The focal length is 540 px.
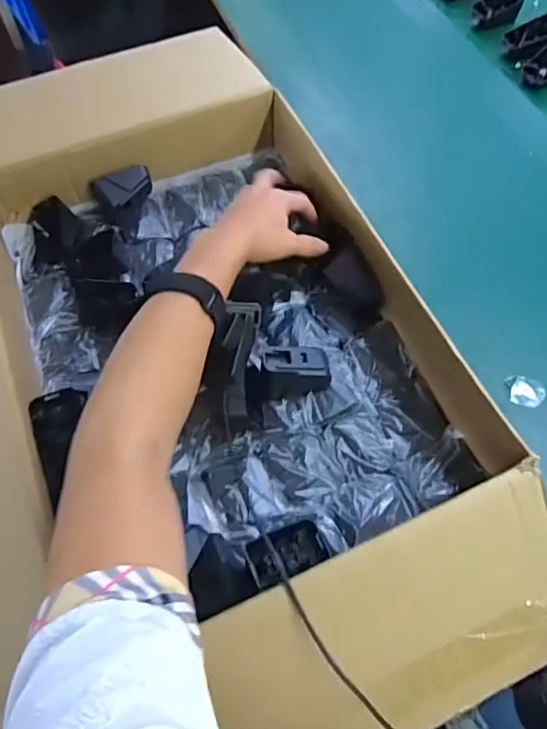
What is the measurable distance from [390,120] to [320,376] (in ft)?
1.717

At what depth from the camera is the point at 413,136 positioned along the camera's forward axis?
0.842m

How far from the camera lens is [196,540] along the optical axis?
1.451 feet

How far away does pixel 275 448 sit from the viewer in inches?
20.43

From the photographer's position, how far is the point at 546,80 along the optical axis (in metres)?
0.746

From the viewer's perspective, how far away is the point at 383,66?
0.855 meters

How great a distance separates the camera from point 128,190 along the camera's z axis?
2.073 ft

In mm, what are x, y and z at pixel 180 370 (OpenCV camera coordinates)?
(-66, 4, 385)

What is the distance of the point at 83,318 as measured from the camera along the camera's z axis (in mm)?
582

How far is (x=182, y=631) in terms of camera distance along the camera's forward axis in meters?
0.265

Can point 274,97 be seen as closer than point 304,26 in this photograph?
Yes

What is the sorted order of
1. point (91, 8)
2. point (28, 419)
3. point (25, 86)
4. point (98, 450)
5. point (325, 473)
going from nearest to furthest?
point (98, 450) → point (28, 419) → point (325, 473) → point (25, 86) → point (91, 8)

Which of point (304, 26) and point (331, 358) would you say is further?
point (304, 26)

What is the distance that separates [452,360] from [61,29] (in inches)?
44.95

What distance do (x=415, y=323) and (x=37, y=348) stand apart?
387 millimetres

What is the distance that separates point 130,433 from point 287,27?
823mm

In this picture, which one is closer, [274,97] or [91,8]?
[274,97]

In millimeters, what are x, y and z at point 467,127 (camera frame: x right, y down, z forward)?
(285, -348, 801)

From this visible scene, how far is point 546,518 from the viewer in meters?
0.416

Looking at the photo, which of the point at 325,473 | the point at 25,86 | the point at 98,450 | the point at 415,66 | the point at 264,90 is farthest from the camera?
the point at 415,66

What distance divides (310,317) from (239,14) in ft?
2.087

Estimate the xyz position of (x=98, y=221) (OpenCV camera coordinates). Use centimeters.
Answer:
(-21.0, -17.1, 65.3)

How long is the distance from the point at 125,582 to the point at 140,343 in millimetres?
170
